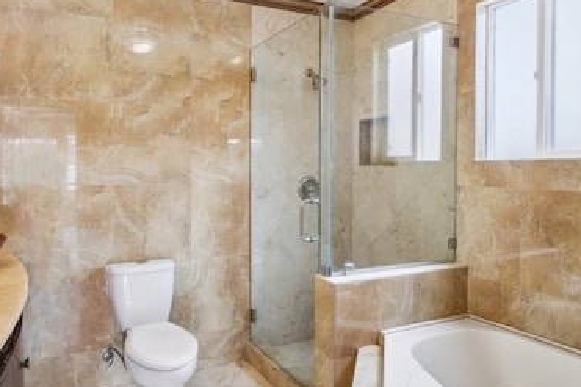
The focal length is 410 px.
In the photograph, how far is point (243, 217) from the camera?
272 centimetres

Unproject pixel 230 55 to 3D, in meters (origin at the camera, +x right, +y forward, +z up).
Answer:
(-0.41, 2.63, 0.92)

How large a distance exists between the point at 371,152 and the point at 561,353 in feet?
4.57

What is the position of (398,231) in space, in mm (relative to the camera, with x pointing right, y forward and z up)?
(616, 2618, -219)

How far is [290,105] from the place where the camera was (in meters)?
2.76

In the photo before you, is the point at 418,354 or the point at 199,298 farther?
the point at 199,298

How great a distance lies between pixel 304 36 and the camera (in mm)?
2678

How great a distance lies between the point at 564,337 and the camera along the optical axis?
2042 millimetres

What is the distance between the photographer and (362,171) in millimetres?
2791

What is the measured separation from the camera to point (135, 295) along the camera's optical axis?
216cm

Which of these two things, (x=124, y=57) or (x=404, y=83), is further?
(x=404, y=83)

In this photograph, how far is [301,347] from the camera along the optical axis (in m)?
2.70

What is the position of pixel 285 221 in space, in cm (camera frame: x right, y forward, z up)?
(-6, 284, -19)

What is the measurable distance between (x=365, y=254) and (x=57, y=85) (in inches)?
77.4

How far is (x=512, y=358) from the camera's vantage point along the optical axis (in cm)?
210

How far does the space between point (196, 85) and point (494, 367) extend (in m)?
2.16

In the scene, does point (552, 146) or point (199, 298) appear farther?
point (199, 298)

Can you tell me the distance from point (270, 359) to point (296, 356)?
0.17 meters

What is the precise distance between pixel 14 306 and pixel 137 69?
156 cm

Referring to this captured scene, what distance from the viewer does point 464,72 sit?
2.40 m

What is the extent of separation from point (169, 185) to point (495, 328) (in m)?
1.88
